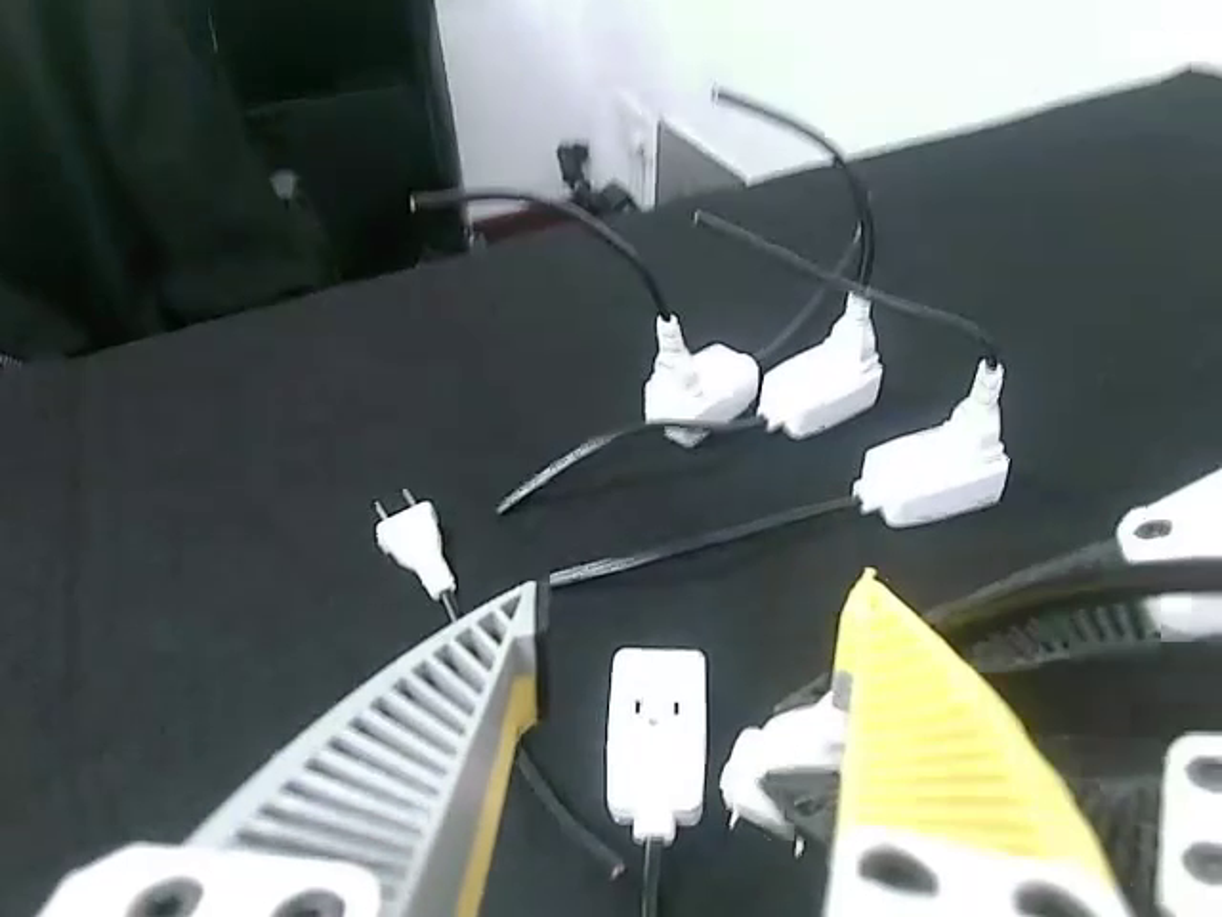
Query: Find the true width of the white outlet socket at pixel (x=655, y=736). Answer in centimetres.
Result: 3.1cm wide.
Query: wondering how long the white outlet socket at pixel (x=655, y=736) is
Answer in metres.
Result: I'd put the white outlet socket at pixel (x=655, y=736) at 0.056m.
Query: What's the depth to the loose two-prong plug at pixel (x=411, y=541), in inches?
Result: 13.1in.
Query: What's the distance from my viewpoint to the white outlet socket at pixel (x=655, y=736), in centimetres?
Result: Depth: 26.3cm.
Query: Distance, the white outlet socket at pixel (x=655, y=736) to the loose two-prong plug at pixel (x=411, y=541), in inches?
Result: Looks like 4.9in.
